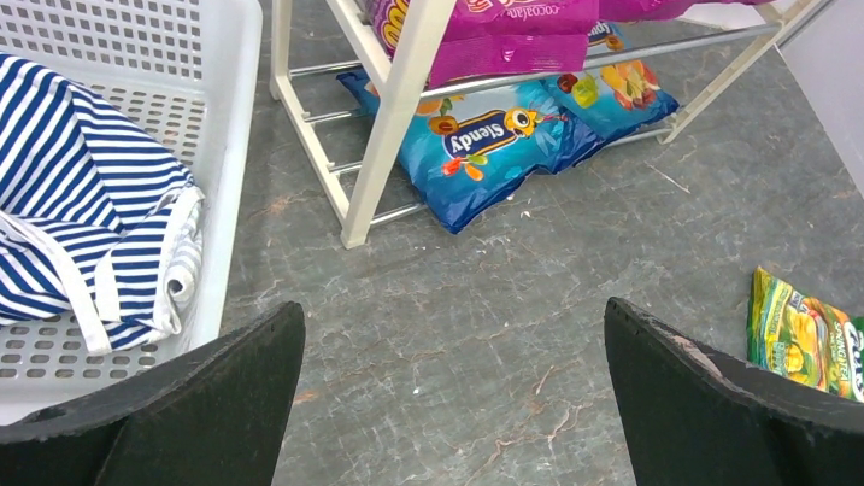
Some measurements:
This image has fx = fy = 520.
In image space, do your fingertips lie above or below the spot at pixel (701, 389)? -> above
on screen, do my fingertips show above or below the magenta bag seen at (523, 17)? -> below
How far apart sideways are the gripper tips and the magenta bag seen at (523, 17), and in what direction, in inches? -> right: 1.6 inches
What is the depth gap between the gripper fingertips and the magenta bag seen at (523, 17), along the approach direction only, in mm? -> 213 millimeters
